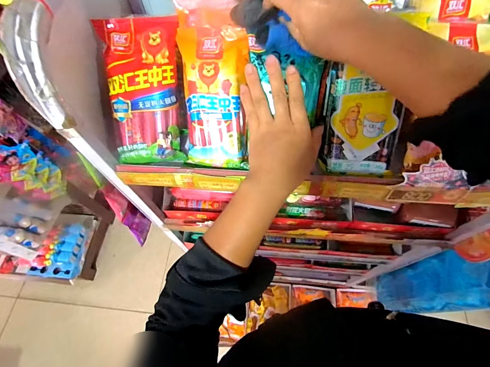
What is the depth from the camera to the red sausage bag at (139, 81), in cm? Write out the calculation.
Edge pixels: (134, 17), (143, 164)
Real span across the line of sight ≈ 21.1 cm
Span in pixels = √((143 - 134)² + (164 - 17)²) = 147 px
Focal length ≈ 270 px
Depth = focal length × real span / span in pixels = 270 × 21.1 / 147 = 38.8 cm
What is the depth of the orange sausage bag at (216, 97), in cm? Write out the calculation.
Edge pixels: (211, 27), (211, 167)
Real span across the line of sight ≈ 19.4 cm
Span in pixels = 167 - 27 = 140 px
Depth = focal length × real span / span in pixels = 270 × 19.4 / 140 = 37.4 cm
